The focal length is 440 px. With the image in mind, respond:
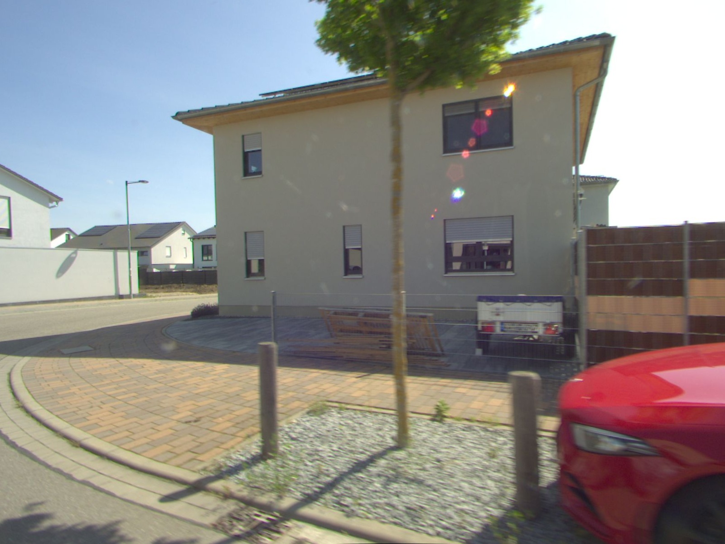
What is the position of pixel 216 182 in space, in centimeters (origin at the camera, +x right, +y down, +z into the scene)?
(-437, -258, 1375)

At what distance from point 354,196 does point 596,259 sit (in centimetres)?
752

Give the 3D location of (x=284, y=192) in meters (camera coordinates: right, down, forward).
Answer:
(-2.20, -2.15, 12.83)

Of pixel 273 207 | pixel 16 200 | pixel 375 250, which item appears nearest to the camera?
pixel 375 250

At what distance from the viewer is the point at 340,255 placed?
12108mm

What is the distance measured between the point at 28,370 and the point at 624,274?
8.96 meters

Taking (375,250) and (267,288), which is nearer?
(375,250)

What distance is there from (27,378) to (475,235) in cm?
890

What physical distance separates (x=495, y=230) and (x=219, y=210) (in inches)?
323

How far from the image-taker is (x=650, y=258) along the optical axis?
4.98 metres

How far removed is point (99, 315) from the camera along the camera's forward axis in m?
16.8

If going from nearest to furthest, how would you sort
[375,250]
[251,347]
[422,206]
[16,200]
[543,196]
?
1. [251,347]
2. [543,196]
3. [422,206]
4. [375,250]
5. [16,200]

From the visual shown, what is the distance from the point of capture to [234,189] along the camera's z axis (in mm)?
13548

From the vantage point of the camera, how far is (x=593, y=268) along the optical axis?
5291 mm

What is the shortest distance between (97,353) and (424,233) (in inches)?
293

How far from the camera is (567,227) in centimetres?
972

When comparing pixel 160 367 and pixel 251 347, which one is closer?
pixel 160 367

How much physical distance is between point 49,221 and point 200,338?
969 inches

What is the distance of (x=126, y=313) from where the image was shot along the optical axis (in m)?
17.6

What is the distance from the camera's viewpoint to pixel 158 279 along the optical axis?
44.4 metres

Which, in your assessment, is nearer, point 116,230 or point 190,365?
point 190,365

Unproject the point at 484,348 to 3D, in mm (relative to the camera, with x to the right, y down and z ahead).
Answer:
(1793, 1078, 6415)

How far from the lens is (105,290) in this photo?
2536cm
